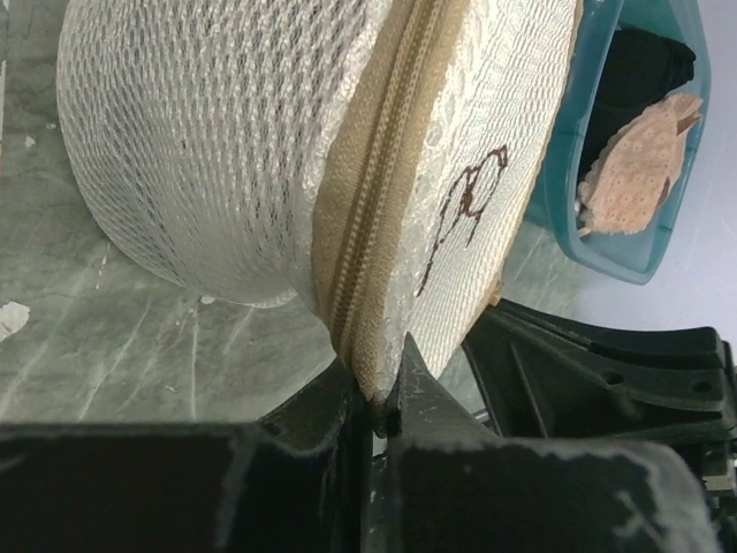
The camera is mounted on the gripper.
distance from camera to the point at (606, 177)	48.0 cm.
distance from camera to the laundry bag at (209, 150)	11.5 cm.
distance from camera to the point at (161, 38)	11.4 cm.
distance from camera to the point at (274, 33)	9.8 cm.
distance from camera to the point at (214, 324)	25.3 cm.
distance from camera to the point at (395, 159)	8.8 cm.
